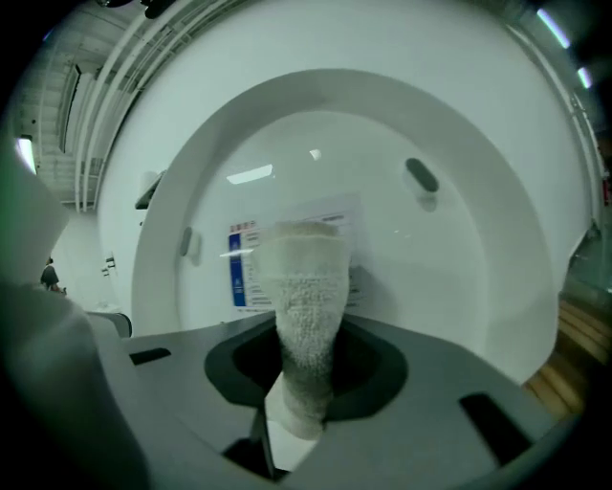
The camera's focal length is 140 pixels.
Input: With pixel (431, 220) as zero, what's the depth of pixel (290, 115) in millimeters? Just the number.
Output: 46
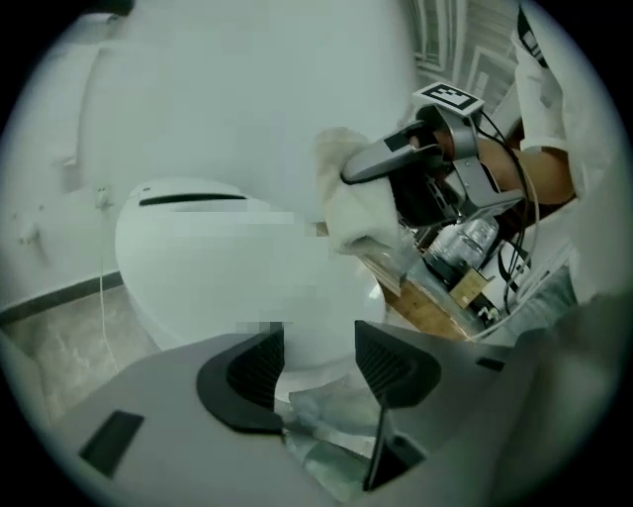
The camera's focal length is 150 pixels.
Input: With pixel (386, 185) as zero, what's the depth of pixel (305, 126) in millimeters? Just the number.
Output: 542
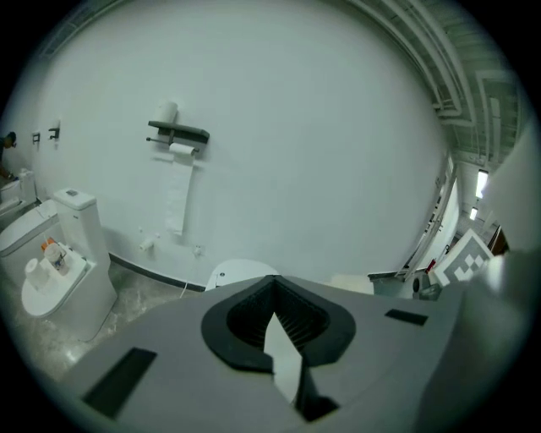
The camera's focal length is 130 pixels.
Input: With pixel (219, 245) as zero, what's the depth of pixel (325, 254) in millimeters? Just the number.
Output: 154
